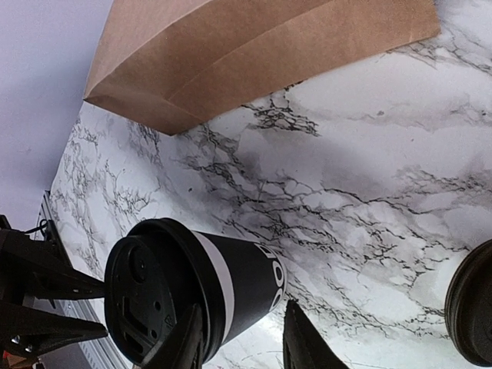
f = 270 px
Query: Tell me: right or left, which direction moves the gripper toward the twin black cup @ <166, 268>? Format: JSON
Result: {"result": "left"}
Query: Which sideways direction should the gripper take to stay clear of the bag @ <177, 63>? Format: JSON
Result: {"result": "right"}
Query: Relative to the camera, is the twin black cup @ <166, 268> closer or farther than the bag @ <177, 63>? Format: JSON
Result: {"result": "closer"}
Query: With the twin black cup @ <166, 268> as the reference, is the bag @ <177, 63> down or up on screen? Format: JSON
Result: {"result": "up"}
